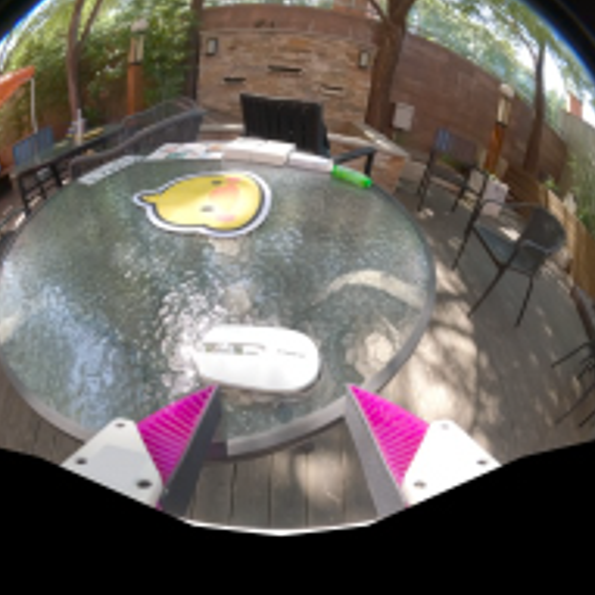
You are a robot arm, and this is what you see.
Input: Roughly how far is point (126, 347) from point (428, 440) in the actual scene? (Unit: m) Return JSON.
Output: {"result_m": 0.236}
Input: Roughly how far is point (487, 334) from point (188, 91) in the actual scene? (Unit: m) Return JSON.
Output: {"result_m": 4.465}
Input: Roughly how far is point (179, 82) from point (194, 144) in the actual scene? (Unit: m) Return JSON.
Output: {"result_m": 3.403}
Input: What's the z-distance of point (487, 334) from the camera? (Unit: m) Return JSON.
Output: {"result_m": 1.325}
